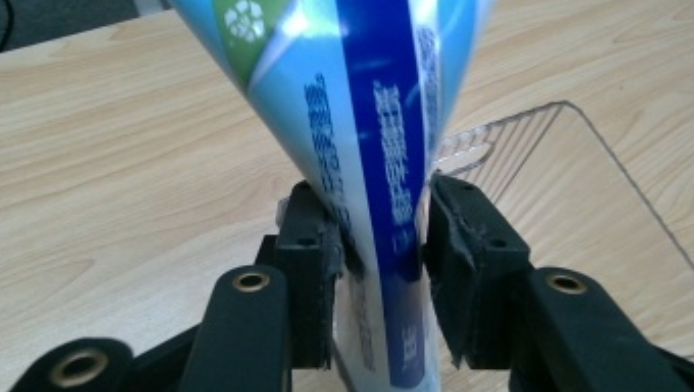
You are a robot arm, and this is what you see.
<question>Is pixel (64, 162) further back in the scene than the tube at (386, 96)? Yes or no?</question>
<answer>Yes</answer>
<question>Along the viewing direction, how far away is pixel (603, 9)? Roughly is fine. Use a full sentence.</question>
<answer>From the viewpoint of this photo, pixel (603, 9) is 0.38 m away.</answer>
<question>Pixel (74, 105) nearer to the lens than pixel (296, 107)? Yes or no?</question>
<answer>No</answer>
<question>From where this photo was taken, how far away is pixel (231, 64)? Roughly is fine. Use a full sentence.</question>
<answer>Seen from the camera, pixel (231, 64) lies at a depth of 0.07 m.</answer>
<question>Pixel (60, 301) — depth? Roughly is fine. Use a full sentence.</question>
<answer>The distance between the camera and pixel (60, 301) comes out to 0.21 m.</answer>
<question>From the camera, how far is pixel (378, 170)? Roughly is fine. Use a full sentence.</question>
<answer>The distance from the camera to pixel (378, 170) is 0.08 m.</answer>
